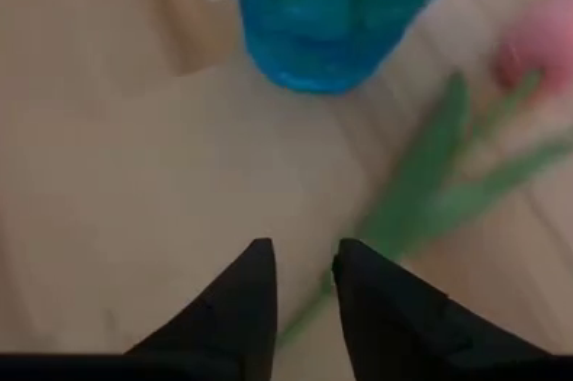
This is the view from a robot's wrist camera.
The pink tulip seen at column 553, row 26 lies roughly 0.145 meters from the fingertips.
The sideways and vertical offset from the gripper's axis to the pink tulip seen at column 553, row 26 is 0.100 meters right and 0.047 meters up.
